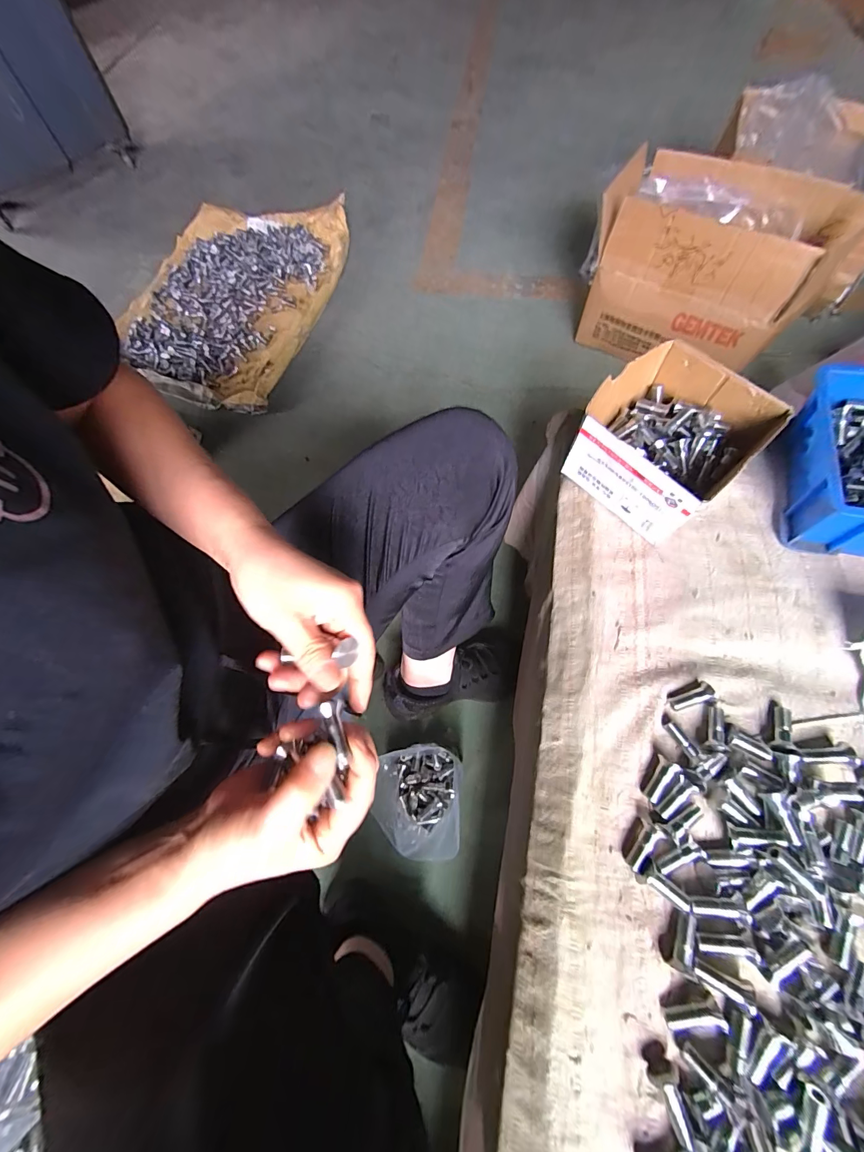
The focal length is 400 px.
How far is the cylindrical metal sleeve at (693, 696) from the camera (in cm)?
34.4
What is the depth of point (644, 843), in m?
0.297
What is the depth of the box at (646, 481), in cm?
40.0
